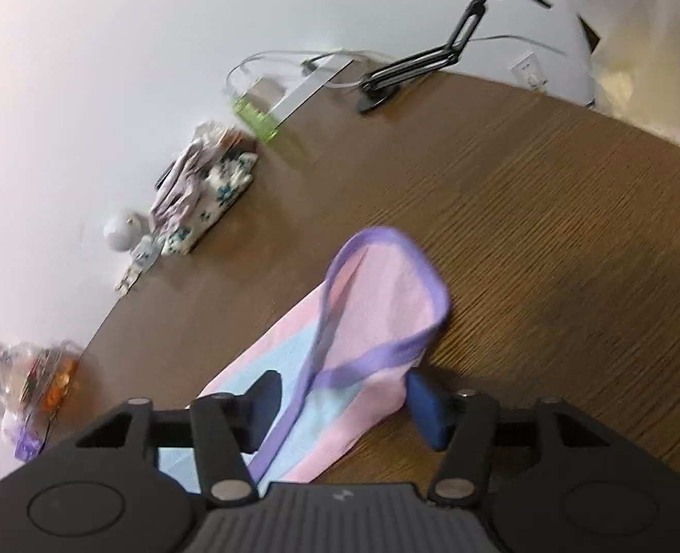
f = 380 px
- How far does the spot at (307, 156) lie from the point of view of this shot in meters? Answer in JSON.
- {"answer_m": 0.421}
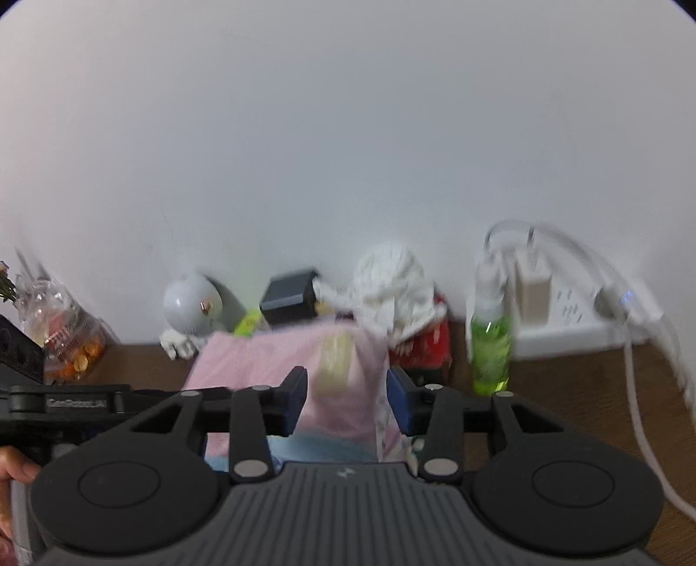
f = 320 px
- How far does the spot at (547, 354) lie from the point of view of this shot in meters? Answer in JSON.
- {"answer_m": 0.260}
